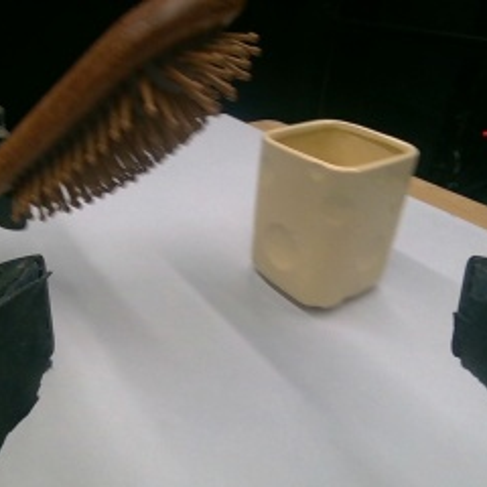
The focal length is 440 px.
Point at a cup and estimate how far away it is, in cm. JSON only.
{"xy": [305, 195], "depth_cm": 27.2}
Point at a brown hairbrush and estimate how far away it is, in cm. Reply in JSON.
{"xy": [130, 104], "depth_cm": 16.4}
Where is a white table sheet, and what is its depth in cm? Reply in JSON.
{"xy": [220, 388], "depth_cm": 25.4}
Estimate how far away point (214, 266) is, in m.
0.356
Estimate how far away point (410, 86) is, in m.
1.474
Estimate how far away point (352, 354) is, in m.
0.280
